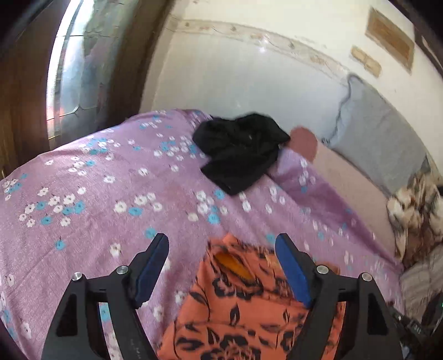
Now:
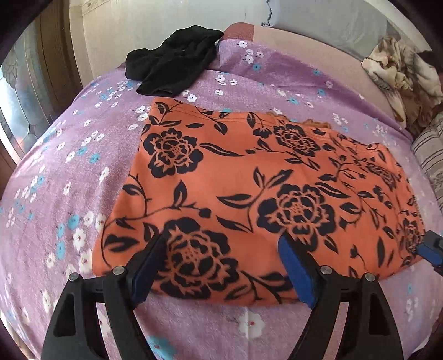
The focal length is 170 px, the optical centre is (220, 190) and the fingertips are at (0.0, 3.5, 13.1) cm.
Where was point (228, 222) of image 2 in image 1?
[264, 341]
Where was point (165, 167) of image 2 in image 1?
[226, 291]
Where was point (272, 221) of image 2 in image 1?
[288, 344]
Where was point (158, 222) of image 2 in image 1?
[219, 332]
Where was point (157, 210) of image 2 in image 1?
[219, 322]
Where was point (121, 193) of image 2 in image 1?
[189, 298]
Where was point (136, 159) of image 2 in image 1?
[202, 270]
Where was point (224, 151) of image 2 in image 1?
[268, 291]
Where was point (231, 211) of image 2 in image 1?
[267, 334]
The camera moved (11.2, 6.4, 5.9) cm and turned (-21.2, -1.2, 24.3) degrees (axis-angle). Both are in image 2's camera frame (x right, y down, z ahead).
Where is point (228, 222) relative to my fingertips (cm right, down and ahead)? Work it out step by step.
Same point in image 1: (264, 341)
Lens distortion: too large to triangulate
Depth by eye: about 13.8 cm
Right of the camera = (x - centre x) * depth / focal length = (228 - 220) * 13.8 / 170 = 0.6 cm
Down from the camera = (y - centre y) * depth / focal length = (222 - 190) * 13.8 / 170 = 2.6 cm
Offset = (right, down, depth) - fingertips = (0.6, 2.6, 13.8) - (0.0, 3.5, 13.1) = (0.6, -0.9, 0.7) cm
Between the fingers? maybe
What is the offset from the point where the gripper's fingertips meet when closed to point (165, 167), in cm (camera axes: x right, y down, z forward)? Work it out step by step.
Same point in image 1: (226, 291)
Lens distortion: too large to triangulate
Depth by eye: about 17.2 cm
Right of the camera: about -5.9 cm
Down from the camera: about -2.4 cm
Offset = (right, down, depth) - fingertips = (-5.9, -2.4, 17.2) - (0.0, 3.5, 13.1) = (-5.9, -5.9, 4.1) cm
Between the fingers? no
